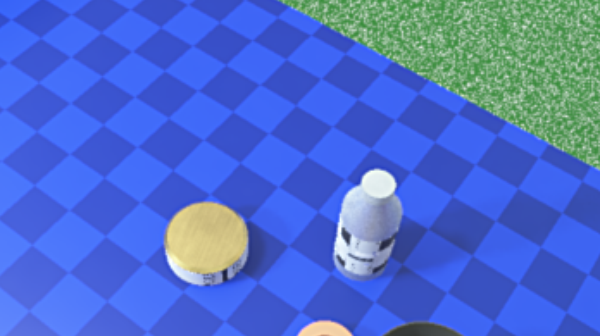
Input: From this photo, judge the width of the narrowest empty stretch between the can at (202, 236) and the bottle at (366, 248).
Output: 9 centimeters
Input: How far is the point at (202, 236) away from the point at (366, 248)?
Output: 17 centimeters
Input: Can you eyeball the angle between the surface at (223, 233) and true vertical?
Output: 90 deg
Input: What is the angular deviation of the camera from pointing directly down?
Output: 36 deg
